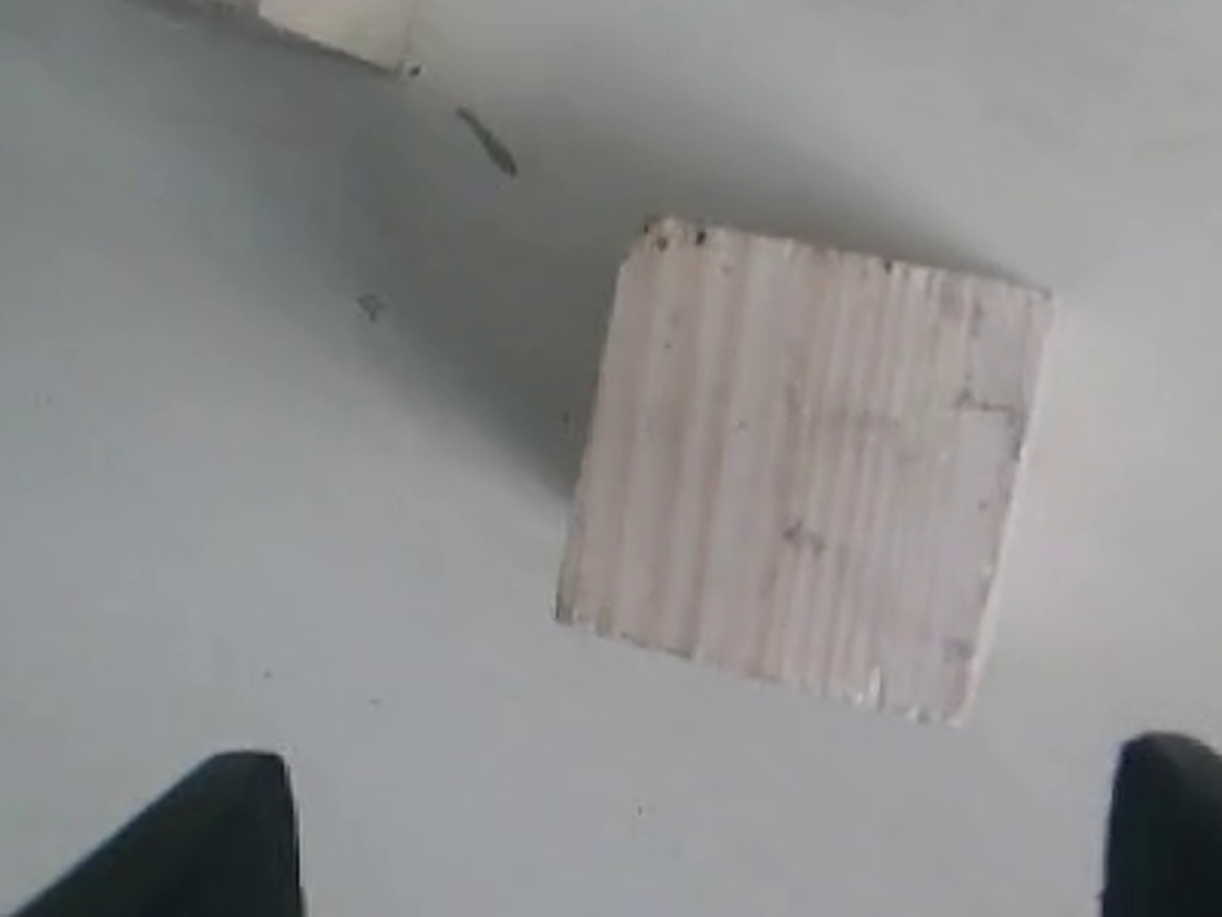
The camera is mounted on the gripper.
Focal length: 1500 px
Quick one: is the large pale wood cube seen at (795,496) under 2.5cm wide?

No

